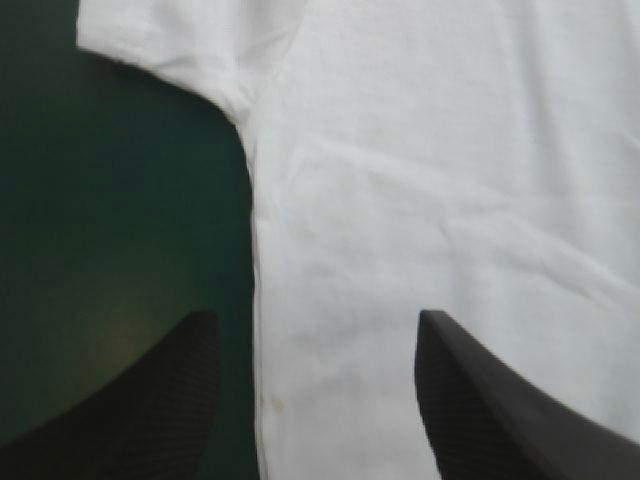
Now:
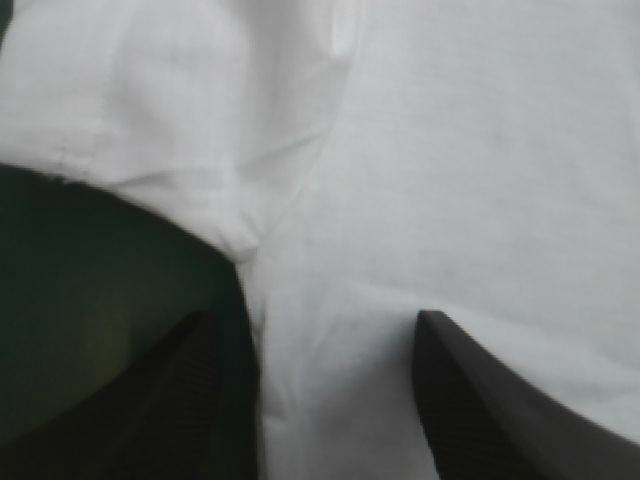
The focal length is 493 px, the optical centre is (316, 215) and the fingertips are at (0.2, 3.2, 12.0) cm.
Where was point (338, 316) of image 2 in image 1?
[304, 158]
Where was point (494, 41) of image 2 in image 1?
out of view
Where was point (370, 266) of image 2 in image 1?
[326, 125]
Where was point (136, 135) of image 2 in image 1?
[171, 32]
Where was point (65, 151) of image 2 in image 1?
[126, 42]
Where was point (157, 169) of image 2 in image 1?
[184, 54]
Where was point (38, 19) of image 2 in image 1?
out of view
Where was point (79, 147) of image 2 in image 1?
[135, 40]
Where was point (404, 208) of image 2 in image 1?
[350, 91]
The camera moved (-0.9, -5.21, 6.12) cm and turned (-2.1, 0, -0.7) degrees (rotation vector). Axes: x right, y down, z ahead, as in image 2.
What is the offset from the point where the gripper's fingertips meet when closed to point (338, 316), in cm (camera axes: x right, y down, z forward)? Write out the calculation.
In image 1: (304, 158)
Lens distortion: small
Corrected for the turn = (304, 158) rotated by (2.1, 0, 0.7) degrees = (305, 139)
Parallax in y = 139 - 316 = -177 px
Pixels from centre = 139 - 215 = -76 px
Depth = (focal length × move down - pixels from centre × move ahead) / parallax = (493 × (-5.21) - (-76) × 6.12) / (-177) = (-2568.53 - (-465.12)) / (-177) = -2103.41 / (-177) = 11.9 cm
Right of the camera = (x - centre x) × depth / focal length = (338 - 316) × 11.9 / 493 = 0.5 cm
Down from the camera = (y - centre y) × depth / focal length = (316 - 215) × 11.9 / 493 = 2.4 cm
Offset = (right, down, depth) - fingertips = (0.5, 2.4, 11.9) - (0.2, 3.2, 12.0) = (0.3, -0.8, -0.1) cm
Is that point where the fingertips would close? yes
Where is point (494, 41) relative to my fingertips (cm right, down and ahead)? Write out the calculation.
In image 1: out of view, so can't triangulate
Estimated depth ≈ 12.7 cm
Right of the camera = (x - centre x) × depth / focal length = (494 - 316) × 12.7 / 493 = 4.6 cm
Down from the camera = (y - centre y) × depth / focal length = (41 - 215) × 12.7 / 493 = -4.5 cm
Offset = (right, down, depth) - fingertips = (4.6, -4.5, 12.7) - (0.2, 3.2, 12.0) = (4.4, -7.7, 0.7) cm
Is that point where the fingertips would close? no
